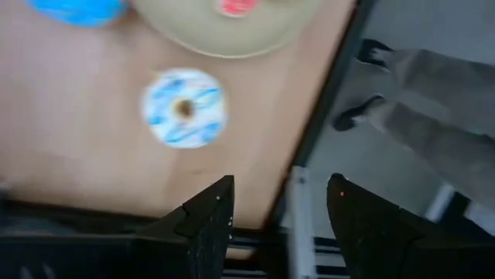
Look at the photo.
Question: Is the blue-and-white donut at (x=184, y=109) less than 0.09 metres away from the gripper tips or not? True or false?
Answer: false

